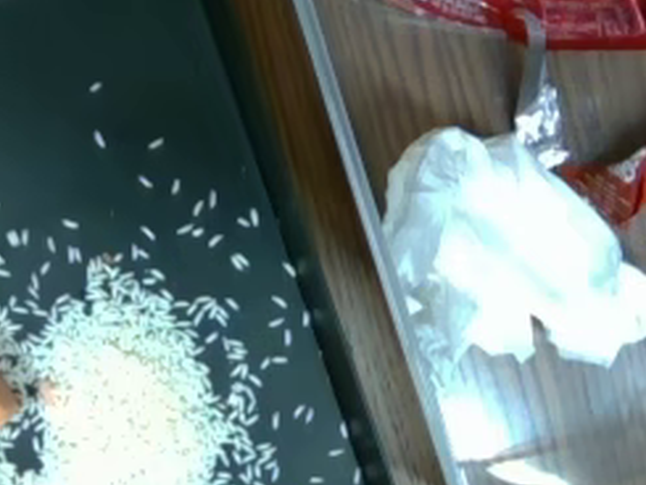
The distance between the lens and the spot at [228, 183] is 33cm.
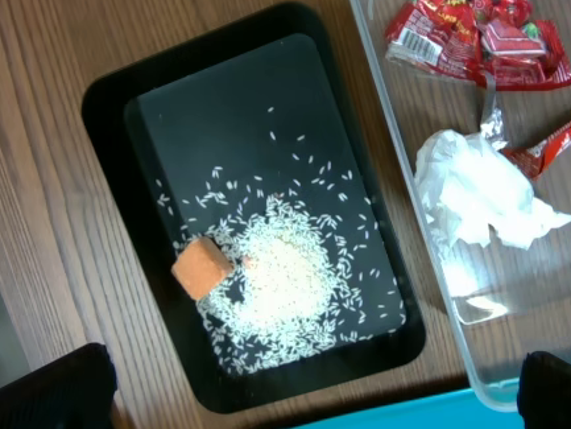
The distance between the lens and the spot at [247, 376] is 37cm.
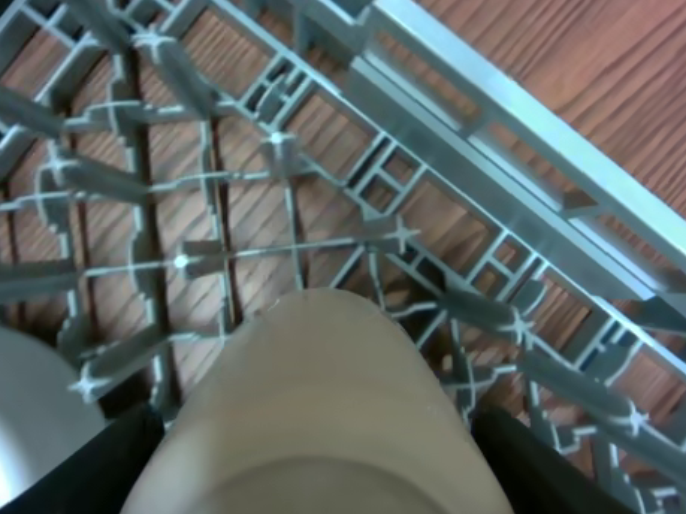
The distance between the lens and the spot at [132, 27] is 23cm.
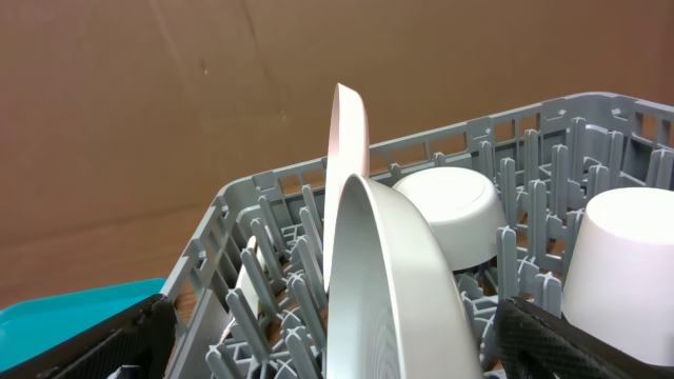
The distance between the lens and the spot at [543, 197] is 29cm.
